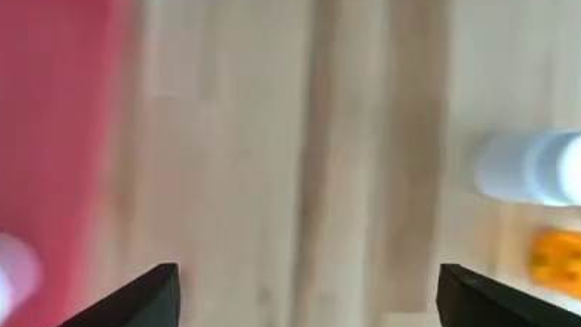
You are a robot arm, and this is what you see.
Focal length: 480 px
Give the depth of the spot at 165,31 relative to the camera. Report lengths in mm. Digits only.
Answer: 253
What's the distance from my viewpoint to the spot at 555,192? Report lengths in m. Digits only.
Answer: 0.233
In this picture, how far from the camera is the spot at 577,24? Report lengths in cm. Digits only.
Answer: 30.9
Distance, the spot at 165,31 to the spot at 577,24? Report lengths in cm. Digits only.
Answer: 25.0
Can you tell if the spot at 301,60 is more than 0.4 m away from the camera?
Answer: no
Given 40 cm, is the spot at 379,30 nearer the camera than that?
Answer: yes
